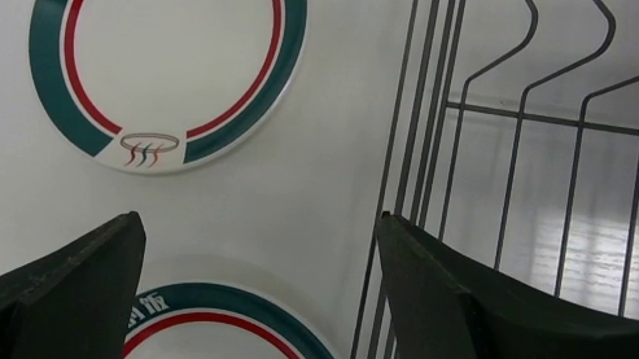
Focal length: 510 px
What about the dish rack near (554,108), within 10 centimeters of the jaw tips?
no
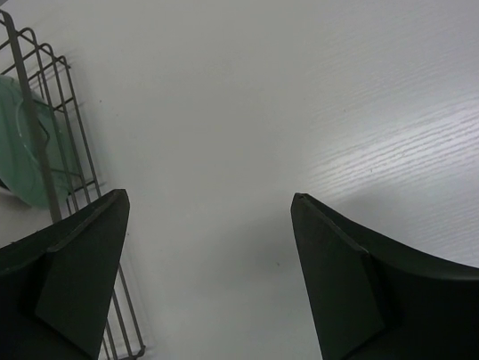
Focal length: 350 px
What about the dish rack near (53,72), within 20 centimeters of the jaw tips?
no
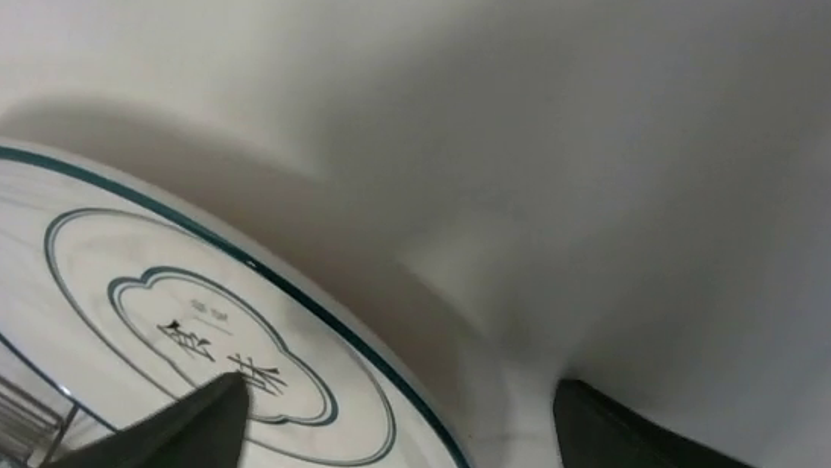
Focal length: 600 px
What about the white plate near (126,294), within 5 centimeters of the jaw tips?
no
